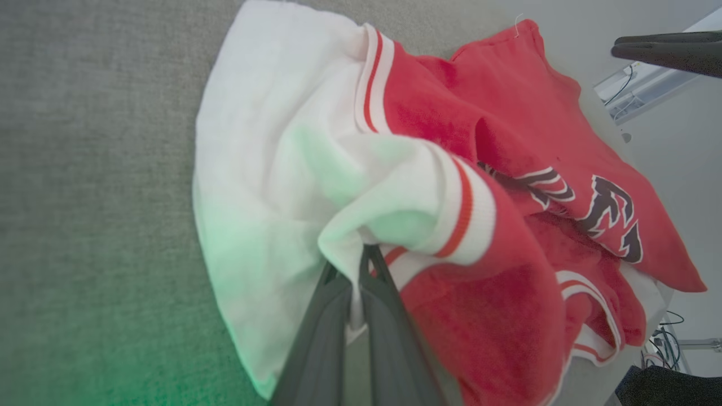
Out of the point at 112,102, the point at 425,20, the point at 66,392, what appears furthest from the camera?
the point at 425,20

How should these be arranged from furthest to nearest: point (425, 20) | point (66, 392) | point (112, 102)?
point (425, 20), point (112, 102), point (66, 392)

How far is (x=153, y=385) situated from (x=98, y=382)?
0.041 ft

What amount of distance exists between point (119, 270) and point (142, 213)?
0.016 m

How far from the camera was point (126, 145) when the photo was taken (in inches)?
3.21

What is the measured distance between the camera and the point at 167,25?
0.099 metres

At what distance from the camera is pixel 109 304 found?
69 mm

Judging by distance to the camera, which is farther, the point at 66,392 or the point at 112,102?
the point at 112,102

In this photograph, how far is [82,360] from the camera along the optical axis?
0.064 meters

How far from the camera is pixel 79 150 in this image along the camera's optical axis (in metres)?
0.076

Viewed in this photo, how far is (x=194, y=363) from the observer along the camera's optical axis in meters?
0.076

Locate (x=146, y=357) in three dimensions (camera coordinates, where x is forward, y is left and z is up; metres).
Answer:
(0.071, 0.057, -0.044)

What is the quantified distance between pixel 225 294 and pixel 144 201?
0.037 m

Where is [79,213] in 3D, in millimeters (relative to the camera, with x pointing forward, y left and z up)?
(72, 76, -5)

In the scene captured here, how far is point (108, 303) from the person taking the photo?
6.9cm

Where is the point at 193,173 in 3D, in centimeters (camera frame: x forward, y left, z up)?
(8.4, 5.1, 0.7)

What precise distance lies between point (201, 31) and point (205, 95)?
3.2cm

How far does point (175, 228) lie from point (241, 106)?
0.043m

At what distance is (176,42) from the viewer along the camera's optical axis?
0.324 feet

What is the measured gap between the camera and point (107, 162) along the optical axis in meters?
0.078

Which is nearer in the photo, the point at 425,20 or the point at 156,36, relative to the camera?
the point at 156,36

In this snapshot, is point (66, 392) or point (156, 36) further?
point (156, 36)
